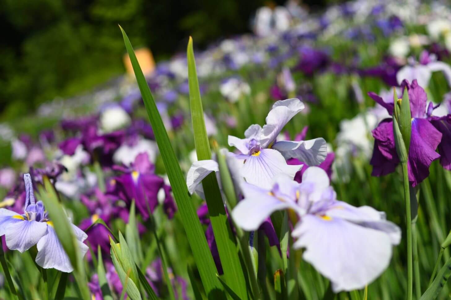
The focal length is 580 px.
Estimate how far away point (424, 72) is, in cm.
96.1
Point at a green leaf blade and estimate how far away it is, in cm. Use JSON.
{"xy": [213, 188], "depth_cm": 60.7}
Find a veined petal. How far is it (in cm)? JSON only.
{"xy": [343, 250], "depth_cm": 48.2}
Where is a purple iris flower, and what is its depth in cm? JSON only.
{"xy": [325, 227], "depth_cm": 50.1}
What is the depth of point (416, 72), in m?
0.96
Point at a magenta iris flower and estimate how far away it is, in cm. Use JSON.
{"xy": [143, 187], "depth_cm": 85.4}
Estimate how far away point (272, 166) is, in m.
0.61
